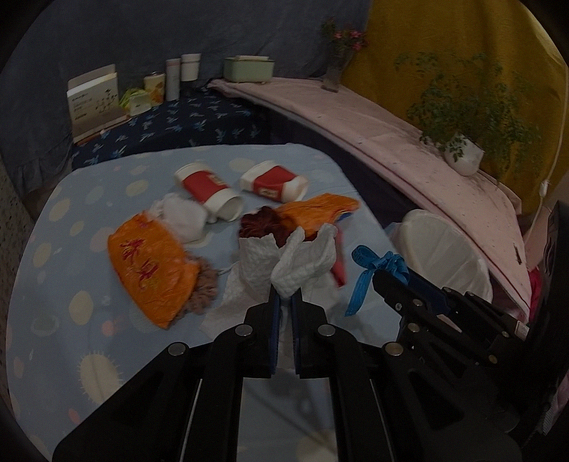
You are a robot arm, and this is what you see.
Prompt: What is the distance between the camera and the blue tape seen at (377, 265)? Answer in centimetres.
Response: It's 15.6 centimeters away.

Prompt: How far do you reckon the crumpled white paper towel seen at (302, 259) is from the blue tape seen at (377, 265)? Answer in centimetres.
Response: Roughly 6.6 centimeters in a straight line.

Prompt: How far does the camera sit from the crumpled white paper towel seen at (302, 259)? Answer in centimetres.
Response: It's 13.1 centimeters away.

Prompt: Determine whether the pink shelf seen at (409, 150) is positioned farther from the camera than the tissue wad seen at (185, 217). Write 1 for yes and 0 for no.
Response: 1

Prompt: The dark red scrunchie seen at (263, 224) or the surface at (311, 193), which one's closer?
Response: The dark red scrunchie seen at (263, 224) is in front.

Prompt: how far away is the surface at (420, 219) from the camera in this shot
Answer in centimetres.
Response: That's 38.8 centimeters.

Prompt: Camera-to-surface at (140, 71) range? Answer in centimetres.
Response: Estimated at 53.5 centimeters.

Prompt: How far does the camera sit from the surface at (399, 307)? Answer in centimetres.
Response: Approximately 12.0 centimeters.

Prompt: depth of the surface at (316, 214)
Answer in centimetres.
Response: It's roughly 25.5 centimeters from the lens.

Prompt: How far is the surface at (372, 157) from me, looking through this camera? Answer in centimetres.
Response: It's roughly 47.7 centimeters from the lens.

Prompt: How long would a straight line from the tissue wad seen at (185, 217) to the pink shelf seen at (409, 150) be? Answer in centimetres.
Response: ~66.4 centimeters

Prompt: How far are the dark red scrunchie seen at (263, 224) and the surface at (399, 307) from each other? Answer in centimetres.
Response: 18.4 centimeters

